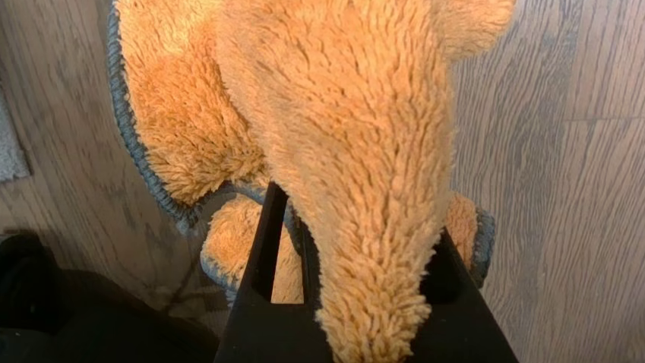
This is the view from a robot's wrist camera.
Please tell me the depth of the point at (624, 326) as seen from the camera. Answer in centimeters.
55.8
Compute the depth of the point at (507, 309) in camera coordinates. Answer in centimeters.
54.4
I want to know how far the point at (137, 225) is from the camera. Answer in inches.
20.3
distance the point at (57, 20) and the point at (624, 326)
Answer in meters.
0.666
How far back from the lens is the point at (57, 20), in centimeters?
42.4
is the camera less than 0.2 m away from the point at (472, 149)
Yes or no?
No.
